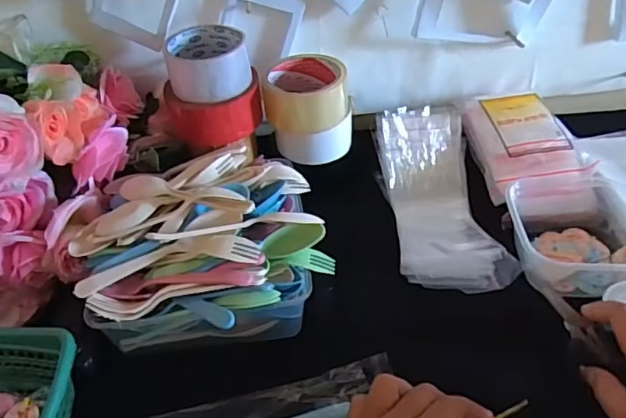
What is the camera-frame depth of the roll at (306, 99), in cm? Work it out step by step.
Edge pixels: (262, 95), (349, 95)
Physical span across the line of sight: about 9.8 cm
Apparent span = 349 - 262 = 87 px
Focal length: about 530 px
Distance = focal length * physical span / apparent span = 530 * 9.8 / 87 = 59.7 cm
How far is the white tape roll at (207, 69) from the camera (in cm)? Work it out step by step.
Edge pixels: (165, 64), (250, 64)
Physical span across the line of sight: about 9.3 cm
Apparent span = 250 - 165 = 85 px
Distance = focal length * physical span / apparent span = 530 * 9.3 / 85 = 58.0 cm
